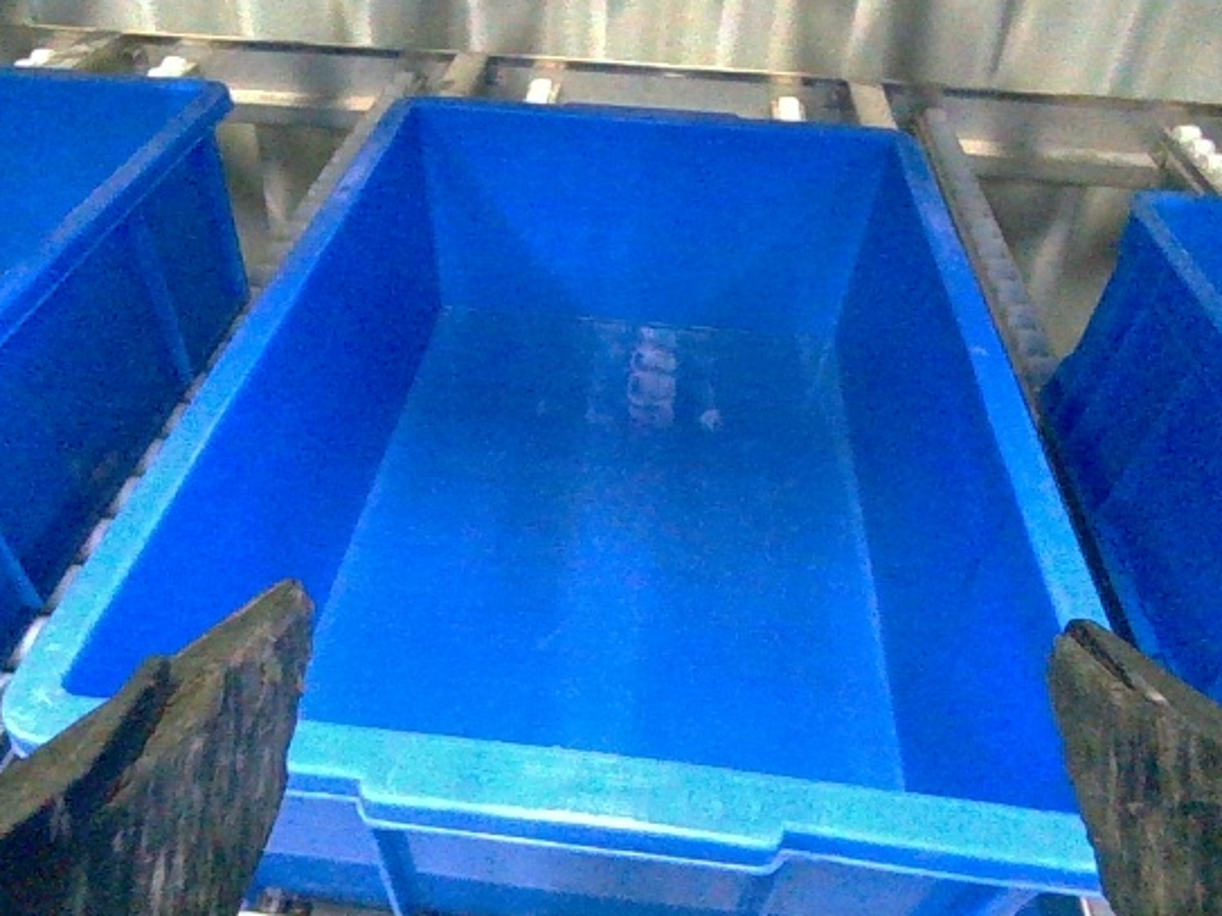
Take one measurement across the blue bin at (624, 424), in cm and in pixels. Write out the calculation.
Actual size ≈ 34.7 cm
Opposite edges: (141, 490), (1081, 560)
Apparent size = √((1081 - 141)² + (560 - 490)²) = 943 px
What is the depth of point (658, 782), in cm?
24.8
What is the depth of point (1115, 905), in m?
0.093
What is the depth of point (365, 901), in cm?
34.9
